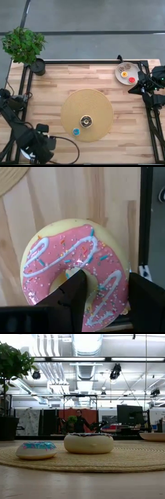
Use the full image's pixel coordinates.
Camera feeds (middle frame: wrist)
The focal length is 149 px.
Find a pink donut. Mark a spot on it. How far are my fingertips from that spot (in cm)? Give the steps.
Where the fingertips would meet: pixel (108, 276), depth ~ 11.0 cm
Pink donut: pixel (52, 254), depth ~ 9.4 cm
Forward = object depth - fingertip depth = 9.4 - 11.0 = -1.6 cm
Right of the fingertips ~ -3.7 cm
Down from the fingertips ~ -1.7 cm
Total distance = sqrt(forward**2 + right**2 + down**2) = sqrt((-1.6)**2 + (-3.7)**2 + (-1.7)**2) = 4.4 cm
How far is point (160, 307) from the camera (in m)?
0.061
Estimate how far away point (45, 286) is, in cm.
9.9
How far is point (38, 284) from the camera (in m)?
0.098
